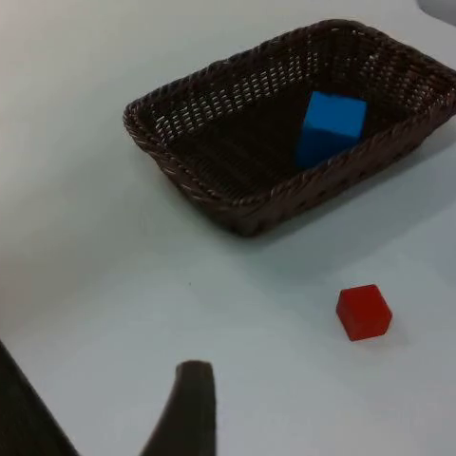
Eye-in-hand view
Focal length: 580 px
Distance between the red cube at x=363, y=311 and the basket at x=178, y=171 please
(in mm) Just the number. 187
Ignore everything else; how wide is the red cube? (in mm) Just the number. 38
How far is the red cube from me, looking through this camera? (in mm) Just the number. 432
